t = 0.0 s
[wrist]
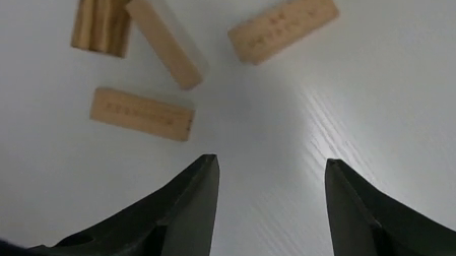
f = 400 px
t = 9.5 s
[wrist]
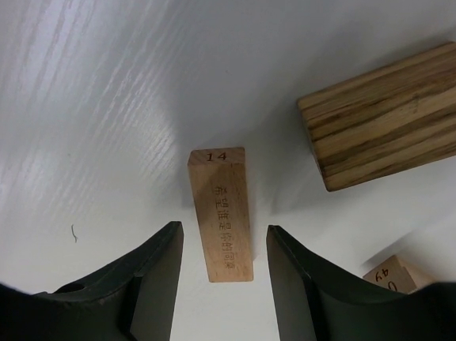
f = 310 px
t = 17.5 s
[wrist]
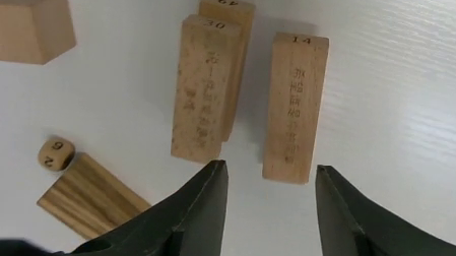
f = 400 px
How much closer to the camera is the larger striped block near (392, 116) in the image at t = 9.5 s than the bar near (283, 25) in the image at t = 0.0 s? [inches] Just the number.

7.2

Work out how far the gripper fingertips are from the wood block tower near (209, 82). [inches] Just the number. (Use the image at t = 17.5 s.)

2.4

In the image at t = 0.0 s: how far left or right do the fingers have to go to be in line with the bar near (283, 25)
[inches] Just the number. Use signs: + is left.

-0.4

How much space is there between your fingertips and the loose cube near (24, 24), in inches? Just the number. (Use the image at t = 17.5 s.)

5.4

